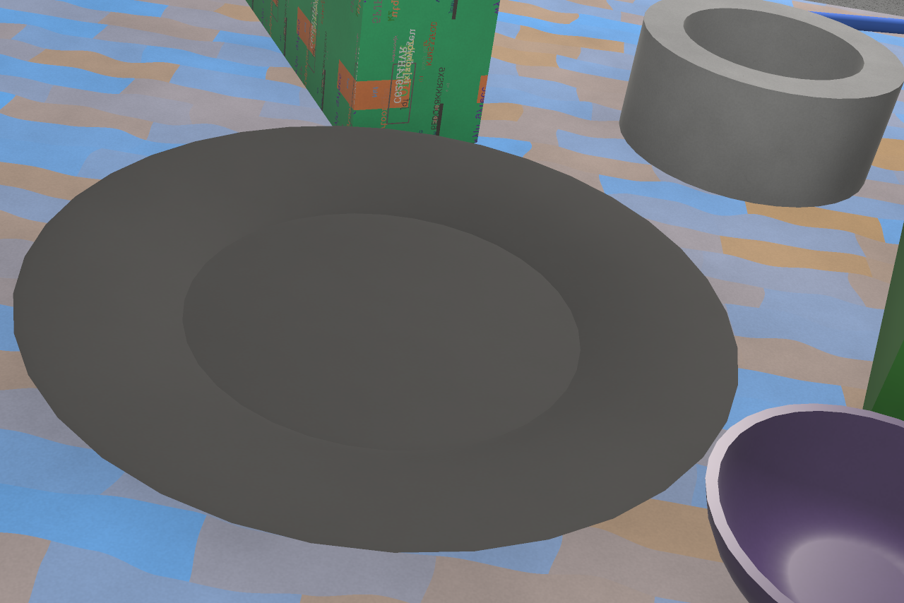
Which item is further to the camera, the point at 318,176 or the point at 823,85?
the point at 823,85

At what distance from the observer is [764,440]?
0.29 meters

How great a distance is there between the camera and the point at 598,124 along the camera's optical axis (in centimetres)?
48.8

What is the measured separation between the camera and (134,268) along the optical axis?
334 mm

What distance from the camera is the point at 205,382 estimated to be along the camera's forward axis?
303 millimetres

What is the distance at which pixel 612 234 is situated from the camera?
384 millimetres

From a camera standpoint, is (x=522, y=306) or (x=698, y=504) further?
(x=522, y=306)

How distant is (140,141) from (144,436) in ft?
0.60

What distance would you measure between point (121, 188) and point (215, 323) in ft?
0.22

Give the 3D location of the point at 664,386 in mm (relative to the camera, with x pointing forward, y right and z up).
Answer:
(318, 61, -24)

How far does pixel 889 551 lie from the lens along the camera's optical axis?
0.29 m

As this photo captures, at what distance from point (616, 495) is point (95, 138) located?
0.825 ft

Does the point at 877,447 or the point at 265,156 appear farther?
the point at 265,156

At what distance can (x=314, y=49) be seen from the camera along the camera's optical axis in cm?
45.9

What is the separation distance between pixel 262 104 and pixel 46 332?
0.19m

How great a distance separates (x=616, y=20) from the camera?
60.2 cm

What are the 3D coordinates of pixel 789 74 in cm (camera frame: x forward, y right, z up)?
(50.5, 15.4, 10.4)

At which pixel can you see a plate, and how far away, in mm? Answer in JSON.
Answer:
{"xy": [375, 339], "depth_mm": 331}
